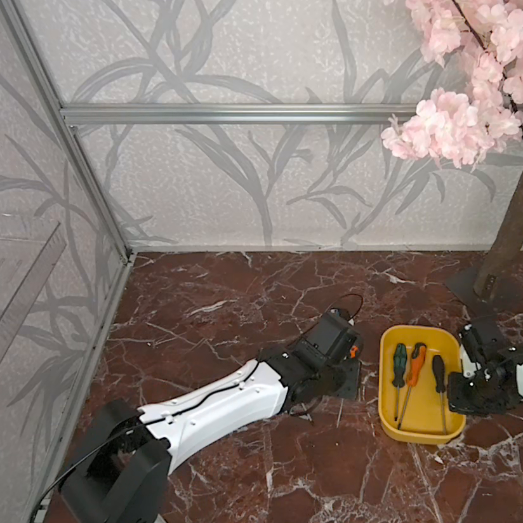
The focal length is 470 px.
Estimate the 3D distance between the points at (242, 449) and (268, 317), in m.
0.314
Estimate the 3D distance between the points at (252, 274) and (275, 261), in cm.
7.0
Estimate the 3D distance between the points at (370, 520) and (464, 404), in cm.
26.0
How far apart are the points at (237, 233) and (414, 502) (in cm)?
77.3
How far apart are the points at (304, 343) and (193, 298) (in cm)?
54.6
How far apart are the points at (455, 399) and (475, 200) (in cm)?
56.0
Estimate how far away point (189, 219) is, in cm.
119.8
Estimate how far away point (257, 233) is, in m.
1.238
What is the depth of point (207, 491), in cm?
84.8
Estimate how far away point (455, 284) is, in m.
1.161
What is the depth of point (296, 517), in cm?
81.6
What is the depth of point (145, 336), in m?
1.061
